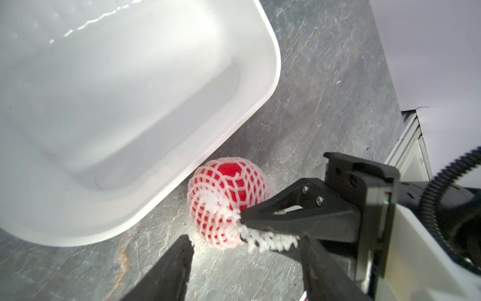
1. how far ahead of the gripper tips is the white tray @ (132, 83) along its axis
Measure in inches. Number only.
4.8
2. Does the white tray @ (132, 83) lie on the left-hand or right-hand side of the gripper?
left
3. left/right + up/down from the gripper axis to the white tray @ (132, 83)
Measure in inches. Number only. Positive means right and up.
-4.5, 2.6
